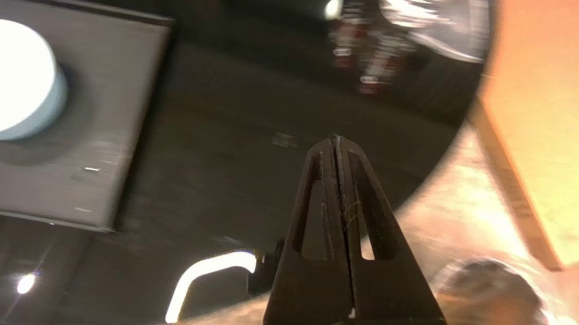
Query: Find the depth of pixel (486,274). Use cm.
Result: It's about 53.3 cm away.
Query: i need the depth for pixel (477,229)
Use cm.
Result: That's 81.8 cm.
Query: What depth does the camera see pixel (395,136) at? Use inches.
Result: The depth is 15.1 in.
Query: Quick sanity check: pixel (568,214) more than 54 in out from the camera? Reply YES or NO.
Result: NO.
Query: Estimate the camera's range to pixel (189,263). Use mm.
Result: I'd say 329 mm.
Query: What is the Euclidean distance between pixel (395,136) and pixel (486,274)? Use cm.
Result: Just about 32.1 cm.
